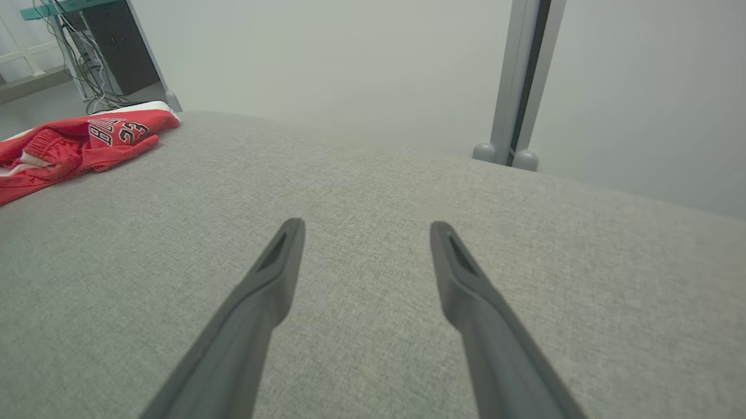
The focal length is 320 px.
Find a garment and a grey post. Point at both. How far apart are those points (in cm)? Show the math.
Garment: at (52, 150), depth ≈ 31.3 cm
Grey post: at (521, 71), depth ≈ 48.5 cm
Gap across the image ≈ 56.9 cm
Depth gap = 48.5 − 31.3 = 17.2 cm
Distance = √(gap across the image² + depth gap²) = √(56.9² + 17.2²) = 59.4 cm
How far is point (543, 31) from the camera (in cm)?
44.1
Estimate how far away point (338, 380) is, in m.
0.146
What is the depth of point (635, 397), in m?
0.130
